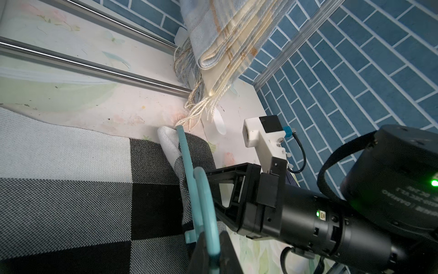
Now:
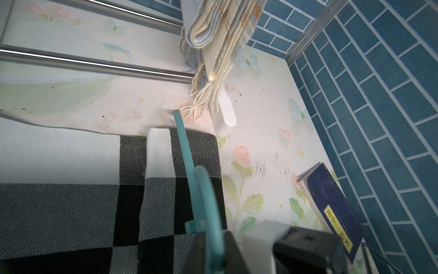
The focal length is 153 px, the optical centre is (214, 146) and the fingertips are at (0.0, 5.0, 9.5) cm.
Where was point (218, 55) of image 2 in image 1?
[220, 77]
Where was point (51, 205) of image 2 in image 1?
[67, 201]
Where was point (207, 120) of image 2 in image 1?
[200, 130]
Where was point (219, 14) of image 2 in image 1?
[225, 48]
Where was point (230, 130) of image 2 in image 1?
[219, 139]
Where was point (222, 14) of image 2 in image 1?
[227, 48]
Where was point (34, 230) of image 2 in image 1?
[52, 225]
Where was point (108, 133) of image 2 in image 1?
[117, 135]
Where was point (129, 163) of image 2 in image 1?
[140, 163]
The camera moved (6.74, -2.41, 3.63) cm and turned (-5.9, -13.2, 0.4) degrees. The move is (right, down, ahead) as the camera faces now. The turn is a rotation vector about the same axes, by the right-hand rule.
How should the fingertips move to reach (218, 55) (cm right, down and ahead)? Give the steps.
Same point in image 1: (220, 77)
Lens distortion: small
Corrected for the turn = (220, 77) rotated by (5.9, 13.2, -0.4) degrees = (257, 54)
Shift in x = 257 - 218 = 39 px
Pixels from centre = 257 - 214 = 43 px
Depth = (focal length * move right - pixels from centre * move ahead) / shift = (153 * 6.74 - 43 * 3.63) / 39 = (1031.22 - 156.09) / 39 = 875.13 / 39 = 22.4 cm
Right of the camera ≈ 0.7 cm
Down from the camera ≈ -12.5 cm
From the fingertips = (right, down, depth) - fingertips = (0.7, -12.5, 22.4) - (0.0, 5.0, 9.5) = (0.7, -17.5, 12.9) cm
Is that point where the fingertips would close? no
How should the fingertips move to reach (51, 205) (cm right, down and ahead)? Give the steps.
Same point in image 1: (67, 201)
Lens distortion: small
Corrected for the turn = (67, 201) rotated by (5.9, 13.2, -0.4) degrees = (126, 177)
Shift in x = 126 - 51 = 75 px
Pixels from centre = 126 - 214 = -88 px
Depth = (focal length * move right - pixels from centre * move ahead) / shift = (153 * 6.74 - (-88) * 3.63) / 75 = (1031.22 - (-319.44)) / 75 = 1350.66 / 75 = 18.0 cm
Right of the camera ≈ -19.2 cm
Down from the camera ≈ 6.4 cm
From the fingertips = (right, down, depth) - fingertips = (-19.2, 6.4, 18.0) - (0.0, 5.0, 9.5) = (-19.2, 1.4, 8.5) cm
Is that point where the fingertips would close? no
